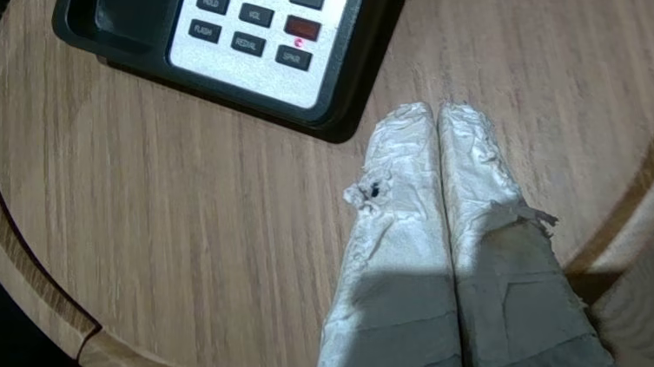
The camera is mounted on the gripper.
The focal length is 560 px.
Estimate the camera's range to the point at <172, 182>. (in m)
Somewhere near 0.281 metres.

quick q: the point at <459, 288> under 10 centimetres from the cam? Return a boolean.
True

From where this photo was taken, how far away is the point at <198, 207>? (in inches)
The depth is 10.8 inches.

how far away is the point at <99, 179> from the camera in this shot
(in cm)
It's about 29.7 centimetres away.

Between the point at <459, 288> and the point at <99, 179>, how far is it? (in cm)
25.4 centimetres or so.

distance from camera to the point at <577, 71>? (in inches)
The point at <577, 71> sits about 8.7 inches away.

